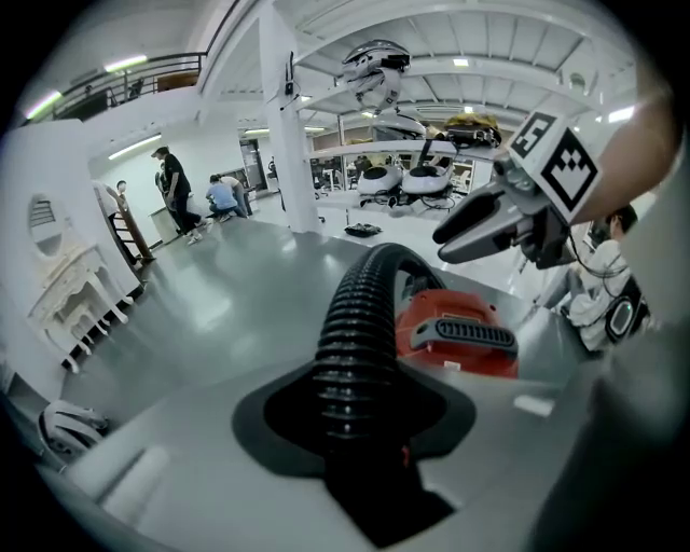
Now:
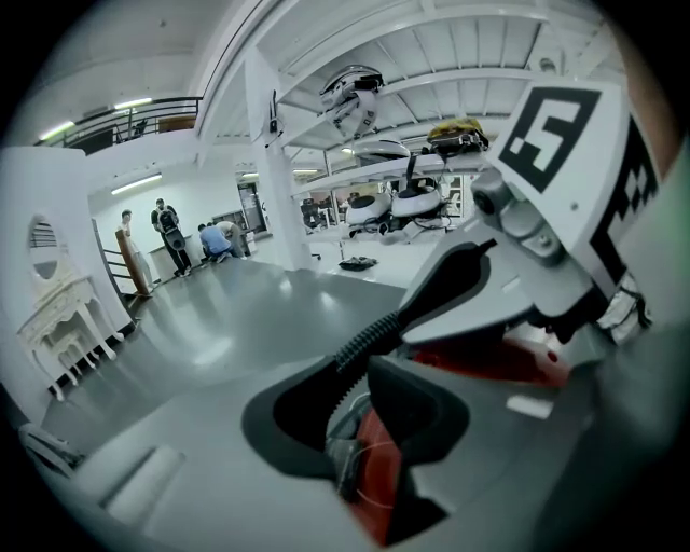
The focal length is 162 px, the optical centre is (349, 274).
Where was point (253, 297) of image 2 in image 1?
[264, 256]
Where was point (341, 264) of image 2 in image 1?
[346, 229]
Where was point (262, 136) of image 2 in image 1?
[277, 98]
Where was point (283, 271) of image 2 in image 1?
[290, 232]
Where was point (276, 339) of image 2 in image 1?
[290, 293]
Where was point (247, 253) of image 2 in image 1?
[249, 213]
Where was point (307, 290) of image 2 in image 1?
[314, 253]
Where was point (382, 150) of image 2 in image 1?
[398, 125]
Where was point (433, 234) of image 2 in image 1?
[437, 213]
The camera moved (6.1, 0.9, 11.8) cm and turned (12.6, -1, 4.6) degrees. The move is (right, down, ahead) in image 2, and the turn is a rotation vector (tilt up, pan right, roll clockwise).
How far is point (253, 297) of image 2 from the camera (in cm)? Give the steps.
Match in image 1: (264, 256)
Lens distortion: too large to triangulate
Depth by eye ≈ 121.3 cm
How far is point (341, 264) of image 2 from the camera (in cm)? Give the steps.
Match in image 1: (346, 229)
Lens distortion: small
Without the rotation = (346, 229) rotated by (-12.6, 1, -4.6) degrees = (347, 266)
Disparity in x = 347 - 341 = 6 px, too small to triangulate
Depth by eye ≈ 169.3 cm
